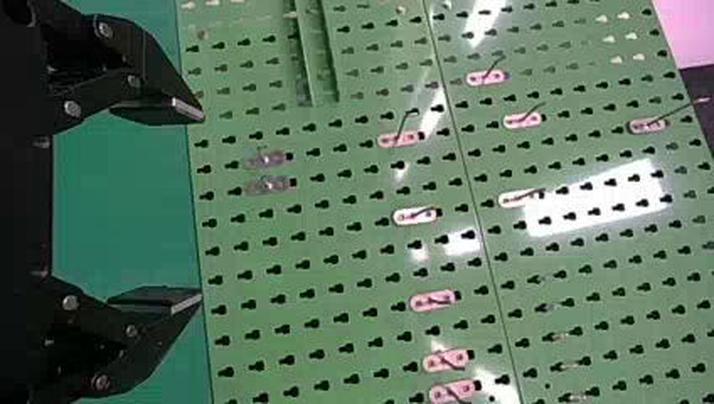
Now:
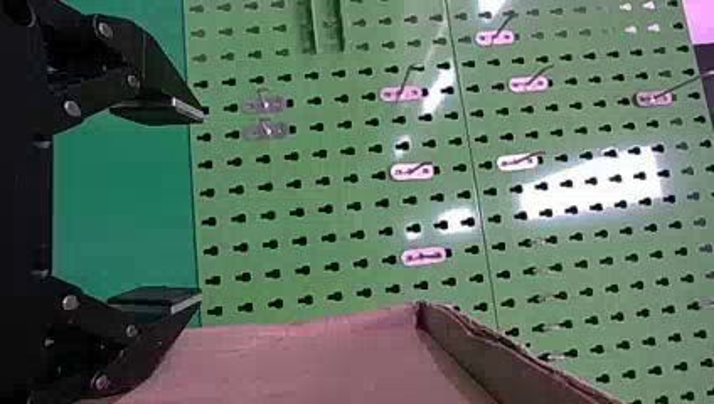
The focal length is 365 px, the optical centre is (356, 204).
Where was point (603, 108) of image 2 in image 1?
[598, 138]
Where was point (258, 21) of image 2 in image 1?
[254, 78]
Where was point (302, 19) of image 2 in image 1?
[296, 73]
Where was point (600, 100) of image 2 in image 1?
[594, 130]
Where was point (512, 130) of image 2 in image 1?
[511, 166]
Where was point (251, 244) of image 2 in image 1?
[259, 301]
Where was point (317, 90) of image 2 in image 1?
[315, 141]
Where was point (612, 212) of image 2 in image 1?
[618, 242]
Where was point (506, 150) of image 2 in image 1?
[506, 187]
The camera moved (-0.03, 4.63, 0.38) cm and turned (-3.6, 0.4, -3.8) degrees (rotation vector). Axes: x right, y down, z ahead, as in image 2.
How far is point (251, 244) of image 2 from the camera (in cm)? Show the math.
Match in image 1: (259, 301)
Lens distortion: small
Corrected for the turn = (259, 301) rotated by (3.6, -0.4, 3.8) degrees = (252, 270)
Disparity in y = 270 - 244 = 26 px
Pixels from centre = 270 - 204 = 66 px
Depth = (focal length · move down - pixels from centre · move ahead) / disparity = (365 · 4.63 - 66 · 0.38) / 26 = (1689.95 - 25.08) / 26 = 1664.87 / 26 = 64.0 cm
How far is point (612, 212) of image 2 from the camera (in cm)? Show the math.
Match in image 1: (618, 242)
Lens distortion: small
Corrected for the turn = (618, 242) rotated by (3.6, -0.4, 3.8) degrees = (610, 236)
Disparity in y = 236 - 212 = 24 px
Pixels from centre = 236 - 204 = 32 px
Depth = (focal length · move down - pixels from centre · move ahead) / disparity = (365 · 4.63 - 32 · 0.38) / 24 = (1689.95 - 12.16) / 24 = 1677.79 / 24 = 69.9 cm
